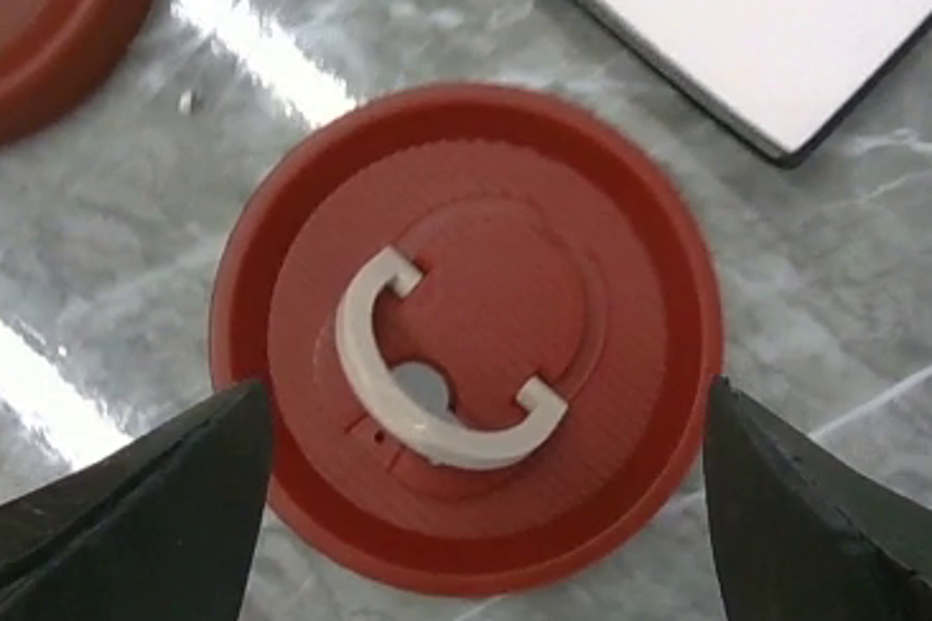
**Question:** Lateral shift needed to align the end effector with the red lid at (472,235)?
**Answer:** left: 0.5 centimeters

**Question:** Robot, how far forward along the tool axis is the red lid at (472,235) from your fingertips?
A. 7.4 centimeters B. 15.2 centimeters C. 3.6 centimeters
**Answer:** A

